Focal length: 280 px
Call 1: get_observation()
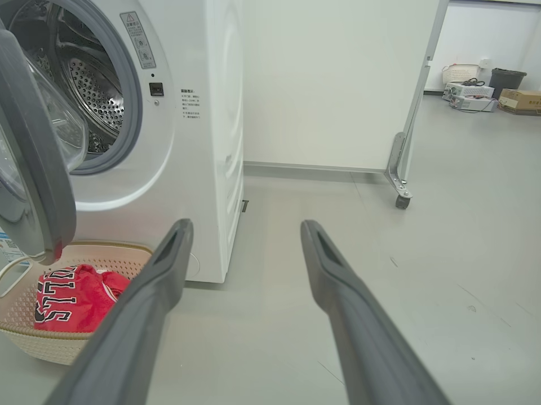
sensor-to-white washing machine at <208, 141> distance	46.7 cm
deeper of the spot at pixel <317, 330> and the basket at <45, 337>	the spot at pixel <317, 330>
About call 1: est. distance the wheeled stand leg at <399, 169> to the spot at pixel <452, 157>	53.2 cm
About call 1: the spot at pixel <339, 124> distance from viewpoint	108.8 cm
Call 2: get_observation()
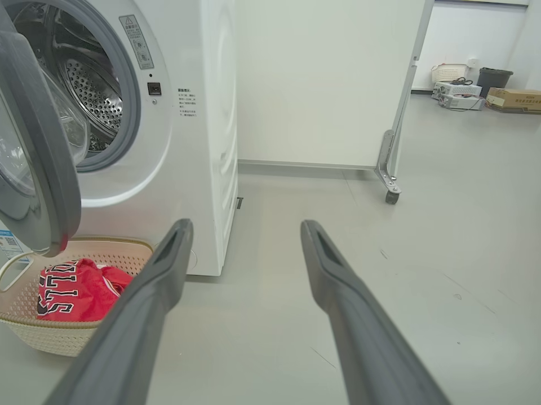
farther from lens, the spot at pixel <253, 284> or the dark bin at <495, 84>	the dark bin at <495, 84>
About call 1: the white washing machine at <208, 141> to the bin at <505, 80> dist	335.3 cm
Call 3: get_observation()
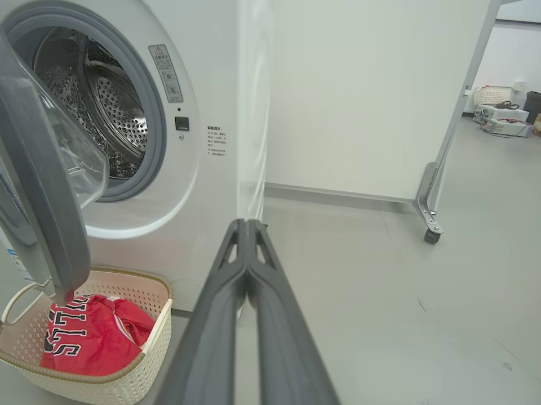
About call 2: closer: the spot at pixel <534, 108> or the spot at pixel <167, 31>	the spot at pixel <167, 31>
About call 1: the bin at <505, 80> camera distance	276.0 cm
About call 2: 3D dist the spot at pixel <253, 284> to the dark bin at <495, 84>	308.2 cm
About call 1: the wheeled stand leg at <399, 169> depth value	115.6 cm
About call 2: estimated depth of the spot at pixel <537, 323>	63.2 cm
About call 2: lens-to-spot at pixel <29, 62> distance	23.3 cm
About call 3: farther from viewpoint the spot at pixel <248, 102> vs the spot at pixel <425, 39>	the spot at pixel <425, 39>
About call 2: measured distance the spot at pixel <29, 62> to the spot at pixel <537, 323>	98.8 cm
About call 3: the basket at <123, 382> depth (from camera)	38.1 cm
